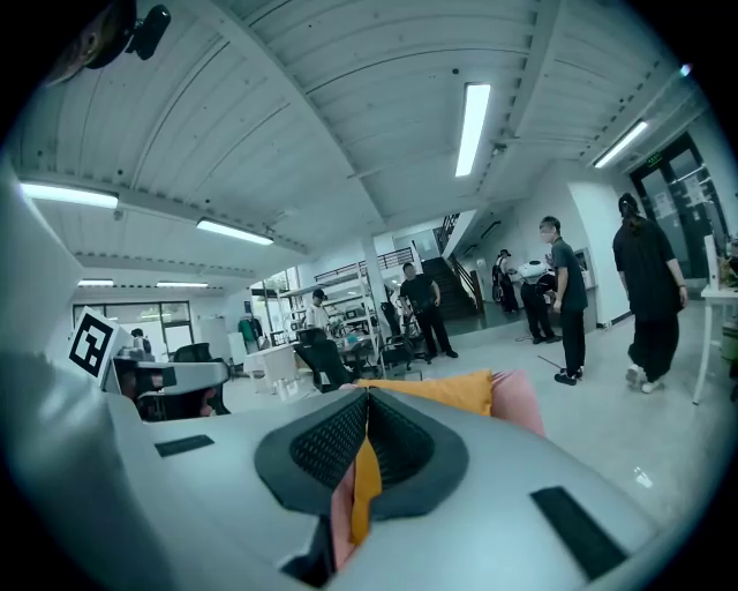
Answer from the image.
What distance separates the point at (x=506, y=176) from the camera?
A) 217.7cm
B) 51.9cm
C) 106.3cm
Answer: A
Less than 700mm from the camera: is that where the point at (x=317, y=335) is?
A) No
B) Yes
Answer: A
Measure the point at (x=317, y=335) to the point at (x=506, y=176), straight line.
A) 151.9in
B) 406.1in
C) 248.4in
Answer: A
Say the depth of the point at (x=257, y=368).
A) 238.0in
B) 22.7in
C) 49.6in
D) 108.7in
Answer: D
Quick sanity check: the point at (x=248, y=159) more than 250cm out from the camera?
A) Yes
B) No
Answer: B
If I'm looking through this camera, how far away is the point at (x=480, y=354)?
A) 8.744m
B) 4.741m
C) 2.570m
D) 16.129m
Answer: C
